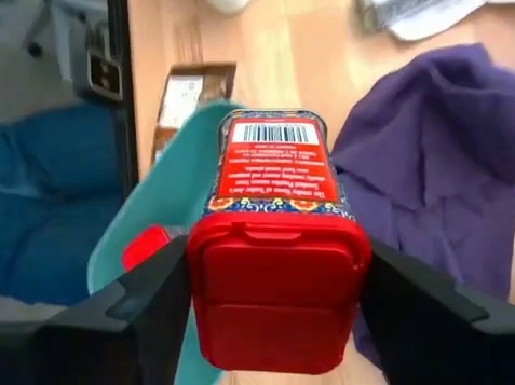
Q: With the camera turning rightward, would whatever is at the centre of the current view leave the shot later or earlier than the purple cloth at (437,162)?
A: Earlier.
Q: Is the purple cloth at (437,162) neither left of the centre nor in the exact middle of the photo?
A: Yes.
